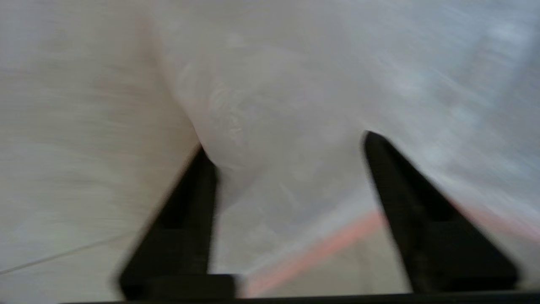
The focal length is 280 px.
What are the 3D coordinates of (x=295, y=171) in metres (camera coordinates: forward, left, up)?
(0.187, -0.018, -0.011)

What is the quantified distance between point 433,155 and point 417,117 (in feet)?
0.106

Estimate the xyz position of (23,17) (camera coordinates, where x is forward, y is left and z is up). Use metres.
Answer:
(0.141, 0.124, 0.070)

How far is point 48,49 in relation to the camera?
0.150 meters

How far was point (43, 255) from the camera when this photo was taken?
22.3 centimetres

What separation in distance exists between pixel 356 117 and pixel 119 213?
0.187 metres

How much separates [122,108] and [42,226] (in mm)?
122

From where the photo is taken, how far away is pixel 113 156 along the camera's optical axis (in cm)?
18.6

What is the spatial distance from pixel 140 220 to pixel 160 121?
0.294 feet

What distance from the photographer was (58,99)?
163 mm

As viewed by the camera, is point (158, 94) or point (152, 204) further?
point (152, 204)

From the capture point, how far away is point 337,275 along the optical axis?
27.4cm

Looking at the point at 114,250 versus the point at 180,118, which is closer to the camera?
the point at 180,118

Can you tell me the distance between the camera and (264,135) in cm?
17.6

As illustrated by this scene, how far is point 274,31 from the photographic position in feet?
0.494

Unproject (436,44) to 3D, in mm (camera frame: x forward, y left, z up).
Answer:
(165, -102, 67)

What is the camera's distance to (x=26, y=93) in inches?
6.27

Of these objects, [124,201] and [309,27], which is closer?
[309,27]

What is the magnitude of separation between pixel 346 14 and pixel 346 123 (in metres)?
0.063

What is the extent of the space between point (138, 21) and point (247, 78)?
2.56 inches

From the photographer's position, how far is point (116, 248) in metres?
0.229
